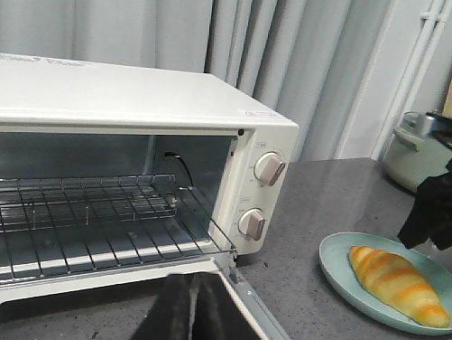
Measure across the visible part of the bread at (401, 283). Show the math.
Real span ≈ 5.9 cm
Edge pixels: (388, 304), (412, 267)
Span in pixels = √((412 - 388)² + (304 - 267)²) = 44 px
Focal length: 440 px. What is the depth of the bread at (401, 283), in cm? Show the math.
Depth = focal length × real span / span in pixels = 440 × 5.9 / 44 = 59.0 cm
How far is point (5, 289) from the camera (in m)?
0.404
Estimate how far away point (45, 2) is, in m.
0.606
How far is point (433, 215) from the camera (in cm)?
48.6
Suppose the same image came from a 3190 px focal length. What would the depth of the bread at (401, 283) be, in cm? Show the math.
Depth = focal length × real span / span in pixels = 3190 × 5.9 / 44 = 427.8 cm
